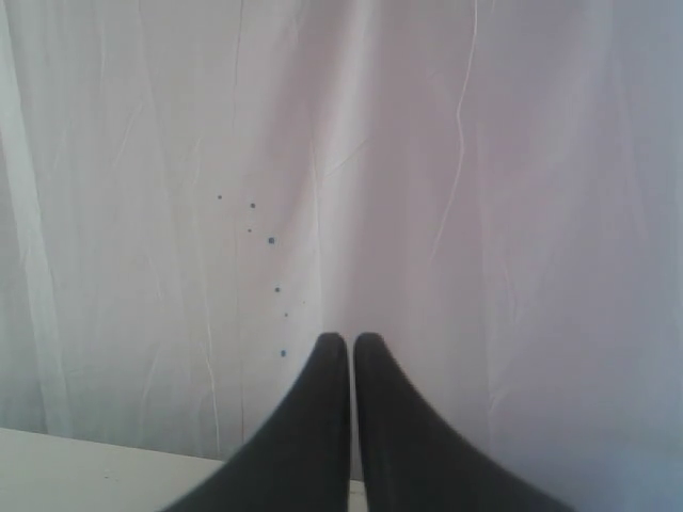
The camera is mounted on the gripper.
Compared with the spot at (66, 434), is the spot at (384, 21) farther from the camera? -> No
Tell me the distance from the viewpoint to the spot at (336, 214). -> 79.1 centimetres
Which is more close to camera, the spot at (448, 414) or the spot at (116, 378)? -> The spot at (448, 414)
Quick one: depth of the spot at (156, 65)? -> 86.0 centimetres
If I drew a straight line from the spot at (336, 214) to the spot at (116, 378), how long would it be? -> 52.9 centimetres
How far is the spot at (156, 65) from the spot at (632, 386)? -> 84.8 centimetres
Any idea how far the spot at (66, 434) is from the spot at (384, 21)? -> 94.7 centimetres
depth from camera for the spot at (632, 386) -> 69.8 centimetres
